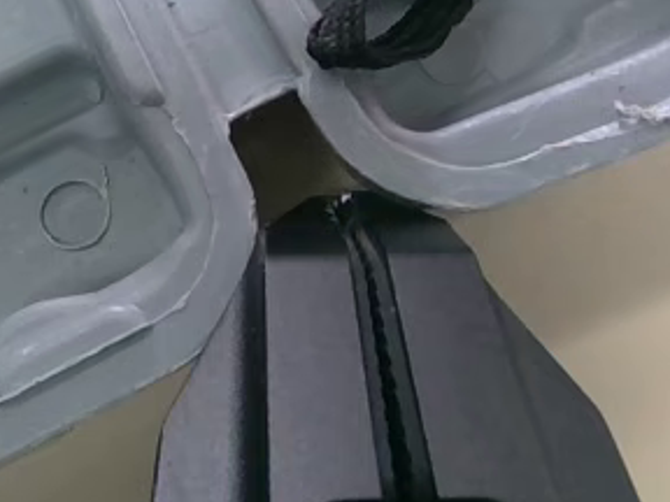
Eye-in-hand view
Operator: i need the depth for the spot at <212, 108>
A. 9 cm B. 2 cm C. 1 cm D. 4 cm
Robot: A.
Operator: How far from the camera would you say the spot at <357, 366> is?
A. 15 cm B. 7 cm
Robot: B.
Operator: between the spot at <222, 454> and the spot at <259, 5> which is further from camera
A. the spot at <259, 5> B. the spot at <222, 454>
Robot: A.
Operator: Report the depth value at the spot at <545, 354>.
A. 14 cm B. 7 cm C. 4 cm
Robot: B.
